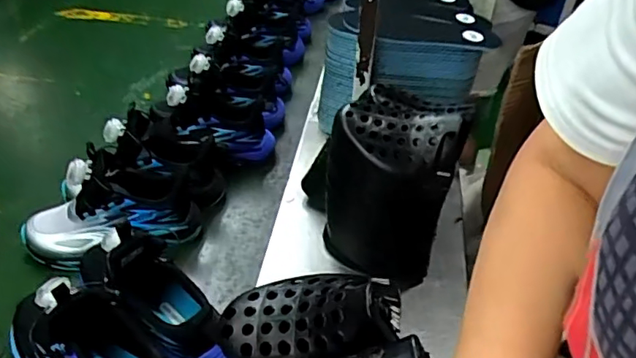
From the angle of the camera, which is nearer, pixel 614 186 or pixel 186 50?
pixel 614 186

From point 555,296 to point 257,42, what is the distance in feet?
2.899

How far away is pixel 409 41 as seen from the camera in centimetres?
72.1

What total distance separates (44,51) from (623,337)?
1.273 meters

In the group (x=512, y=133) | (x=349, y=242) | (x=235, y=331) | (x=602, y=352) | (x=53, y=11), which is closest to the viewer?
(x=602, y=352)

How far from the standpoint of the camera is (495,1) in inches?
49.35

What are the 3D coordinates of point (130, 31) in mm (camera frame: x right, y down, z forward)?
(-442, -349, 1271)

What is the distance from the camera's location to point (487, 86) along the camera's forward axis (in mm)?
1381

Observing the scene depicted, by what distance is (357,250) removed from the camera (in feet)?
2.031

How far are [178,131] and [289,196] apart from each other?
0.199m

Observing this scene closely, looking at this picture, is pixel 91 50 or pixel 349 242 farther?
pixel 91 50

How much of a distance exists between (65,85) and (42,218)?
1.449ft

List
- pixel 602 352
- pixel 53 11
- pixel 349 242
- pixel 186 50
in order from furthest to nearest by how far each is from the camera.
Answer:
pixel 53 11 → pixel 186 50 → pixel 349 242 → pixel 602 352

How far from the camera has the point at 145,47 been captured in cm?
122.0

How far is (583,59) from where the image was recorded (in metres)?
0.271

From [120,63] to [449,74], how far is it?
78.8 cm

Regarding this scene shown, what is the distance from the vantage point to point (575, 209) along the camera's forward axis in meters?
0.305

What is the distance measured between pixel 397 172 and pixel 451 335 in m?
0.195

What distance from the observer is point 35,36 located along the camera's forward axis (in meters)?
1.190

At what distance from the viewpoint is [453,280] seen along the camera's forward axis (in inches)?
24.75

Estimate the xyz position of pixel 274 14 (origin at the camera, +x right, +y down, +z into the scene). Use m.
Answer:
(-0.094, -0.355, 1.161)

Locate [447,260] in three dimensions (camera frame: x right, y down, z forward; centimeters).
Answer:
(15.5, 9.8, 64.6)

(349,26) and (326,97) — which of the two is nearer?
(349,26)
